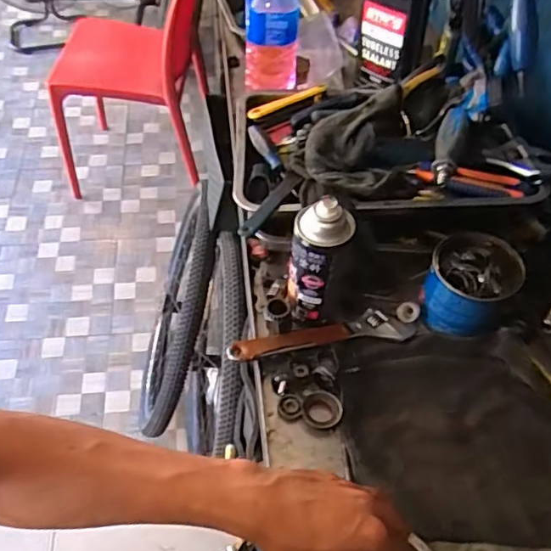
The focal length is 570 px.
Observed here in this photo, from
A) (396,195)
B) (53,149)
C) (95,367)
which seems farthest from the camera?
(53,149)

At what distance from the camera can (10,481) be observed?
37.3cm

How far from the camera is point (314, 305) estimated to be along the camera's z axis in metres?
0.67

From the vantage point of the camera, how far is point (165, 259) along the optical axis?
1.93m

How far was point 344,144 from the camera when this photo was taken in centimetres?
74.0

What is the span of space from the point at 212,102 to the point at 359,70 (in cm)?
33.5

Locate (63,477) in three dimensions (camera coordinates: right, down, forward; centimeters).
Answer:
(-14.7, 13.9, 37.6)

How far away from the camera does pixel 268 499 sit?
1.284 ft

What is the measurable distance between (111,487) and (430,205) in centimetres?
50.3

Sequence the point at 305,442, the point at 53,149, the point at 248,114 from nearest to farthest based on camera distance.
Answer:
the point at 305,442, the point at 248,114, the point at 53,149

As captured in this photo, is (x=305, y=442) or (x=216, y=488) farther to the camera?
(x=305, y=442)

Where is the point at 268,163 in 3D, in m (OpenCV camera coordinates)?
(-0.011, -0.150, 0.775)

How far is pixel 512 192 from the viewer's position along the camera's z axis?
2.369 ft

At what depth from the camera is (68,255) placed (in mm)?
1914

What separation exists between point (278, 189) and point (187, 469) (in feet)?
1.41

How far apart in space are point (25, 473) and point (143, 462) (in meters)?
0.08

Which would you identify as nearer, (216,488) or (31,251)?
(216,488)

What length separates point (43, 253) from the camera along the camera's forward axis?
6.328 feet

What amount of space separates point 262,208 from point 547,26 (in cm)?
49.1

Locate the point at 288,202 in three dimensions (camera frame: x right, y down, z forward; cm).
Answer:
(1.4, -9.0, 71.5)

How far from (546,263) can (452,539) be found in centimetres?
41.3

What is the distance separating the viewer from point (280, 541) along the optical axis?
0.38 metres

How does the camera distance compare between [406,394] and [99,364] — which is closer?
[406,394]
